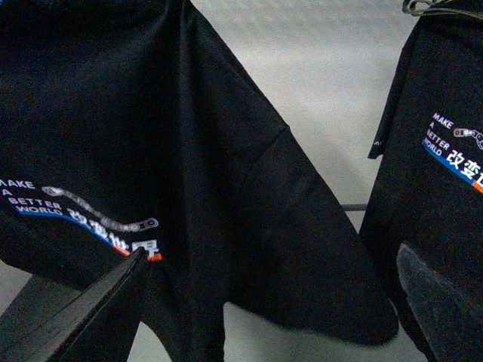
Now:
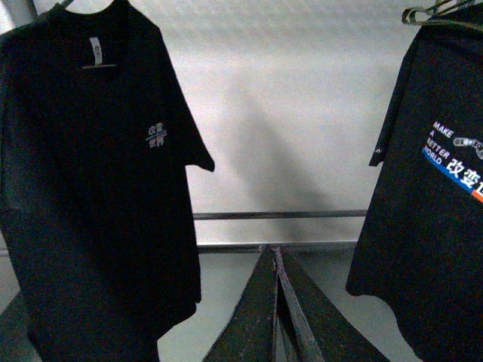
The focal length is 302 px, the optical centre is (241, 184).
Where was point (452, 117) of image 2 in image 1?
[451, 107]
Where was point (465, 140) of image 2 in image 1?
[465, 131]
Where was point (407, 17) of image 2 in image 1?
[408, 7]
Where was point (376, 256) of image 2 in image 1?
[377, 249]
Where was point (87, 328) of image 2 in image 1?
on the gripper
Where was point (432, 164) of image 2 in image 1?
[431, 155]
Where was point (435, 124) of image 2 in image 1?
[435, 116]
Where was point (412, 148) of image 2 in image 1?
[412, 140]
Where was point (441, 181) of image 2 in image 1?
[441, 173]
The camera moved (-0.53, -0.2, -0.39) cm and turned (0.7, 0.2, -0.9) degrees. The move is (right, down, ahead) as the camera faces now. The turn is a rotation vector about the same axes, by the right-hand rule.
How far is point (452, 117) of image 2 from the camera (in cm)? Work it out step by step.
In image 1: (451, 107)
Lens distortion: small
With the camera's turn undone = (451, 107) rotated by (-0.7, -0.2, 0.9) degrees = (450, 114)
Shift in y = 114 - 117 = -3 px, too small to triangulate
Depth ~ 55.7 cm
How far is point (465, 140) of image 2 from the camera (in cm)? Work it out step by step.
In image 1: (465, 131)
Lens distortion: small
With the camera's turn undone = (465, 131) rotated by (-0.7, -0.2, 0.9) degrees = (464, 138)
Shift in y = 138 - 140 = -2 px, too small to triangulate
Depth ~ 53.7 cm
